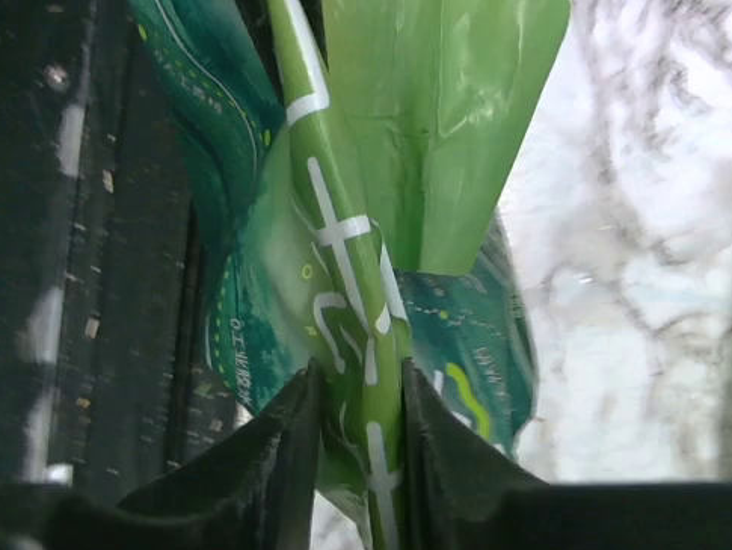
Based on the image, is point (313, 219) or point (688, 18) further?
point (688, 18)

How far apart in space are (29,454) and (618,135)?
0.340 m

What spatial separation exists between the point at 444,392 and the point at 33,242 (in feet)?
0.797

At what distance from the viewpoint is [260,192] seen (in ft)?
0.500

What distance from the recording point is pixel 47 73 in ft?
1.028

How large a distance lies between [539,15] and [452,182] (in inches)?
1.94

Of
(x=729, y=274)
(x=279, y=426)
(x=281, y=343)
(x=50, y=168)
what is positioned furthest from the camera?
(x=50, y=168)

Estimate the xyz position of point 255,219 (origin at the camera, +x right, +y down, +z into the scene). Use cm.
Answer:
(-2.8, -1.4, 15.2)

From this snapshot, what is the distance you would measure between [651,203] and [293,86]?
0.243 metres

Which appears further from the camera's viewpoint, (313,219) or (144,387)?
(144,387)

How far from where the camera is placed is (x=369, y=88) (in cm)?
15.7

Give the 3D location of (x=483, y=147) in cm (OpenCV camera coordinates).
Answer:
(3.2, -3.4, 16.0)

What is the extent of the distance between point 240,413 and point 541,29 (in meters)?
0.229

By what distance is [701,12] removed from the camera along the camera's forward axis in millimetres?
298

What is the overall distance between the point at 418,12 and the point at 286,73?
0.063 metres

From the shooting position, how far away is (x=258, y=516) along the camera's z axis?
0.076 metres

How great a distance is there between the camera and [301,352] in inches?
5.82

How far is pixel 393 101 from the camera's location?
0.520ft

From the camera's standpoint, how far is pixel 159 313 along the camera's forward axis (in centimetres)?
30.7

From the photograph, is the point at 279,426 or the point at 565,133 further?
the point at 565,133

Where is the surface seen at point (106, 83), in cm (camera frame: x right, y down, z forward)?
(-13.4, -9.8, 31.3)

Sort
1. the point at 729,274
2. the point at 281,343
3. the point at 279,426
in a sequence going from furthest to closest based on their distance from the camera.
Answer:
the point at 729,274
the point at 281,343
the point at 279,426

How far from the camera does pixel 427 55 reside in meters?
0.156
